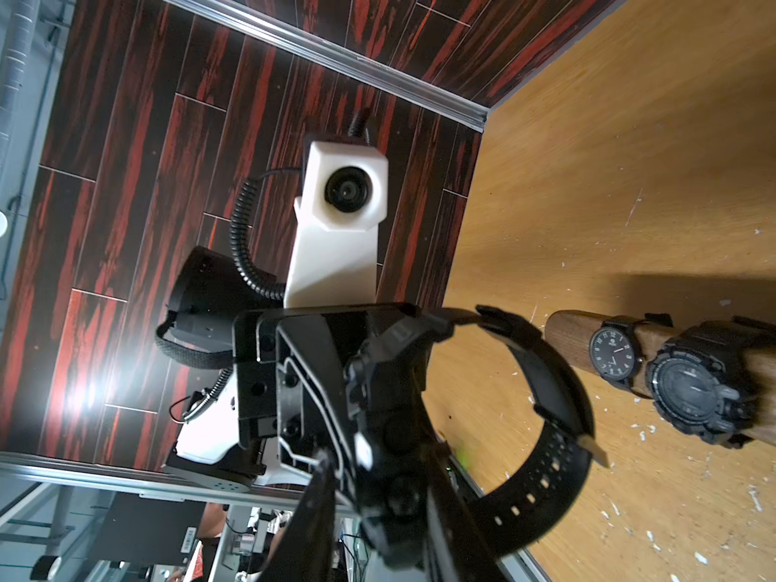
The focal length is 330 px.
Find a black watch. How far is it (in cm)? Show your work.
Location: (698, 379)
Opposite edges: (686, 434), (735, 317)
Apparent size = √((735 − 686)² + (434 − 317)²) = 127 px
Physical size ≈ 7.8 cm
Depth = focal length × physical size ÷ apparent size = 330 × 7.8 ÷ 127 = 20.3 cm
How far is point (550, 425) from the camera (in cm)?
10.2
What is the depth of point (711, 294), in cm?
28.3
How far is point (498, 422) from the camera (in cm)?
51.4
